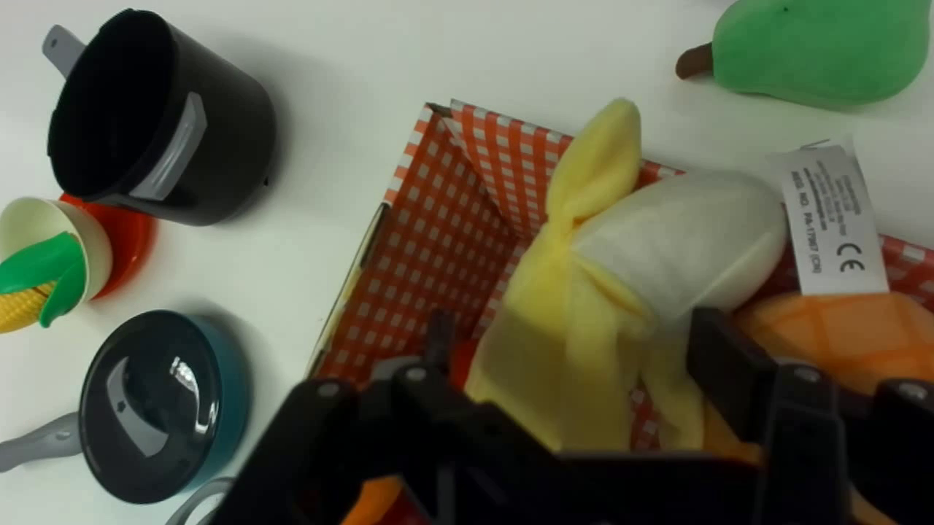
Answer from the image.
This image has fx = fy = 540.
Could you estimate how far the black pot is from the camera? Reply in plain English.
The range from the camera to the black pot is 312 millimeters.

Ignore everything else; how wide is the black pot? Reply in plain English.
The real-world width of the black pot is close to 133 millimeters.

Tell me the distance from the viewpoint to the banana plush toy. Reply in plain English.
The camera is separated from the banana plush toy by 174 millimeters.

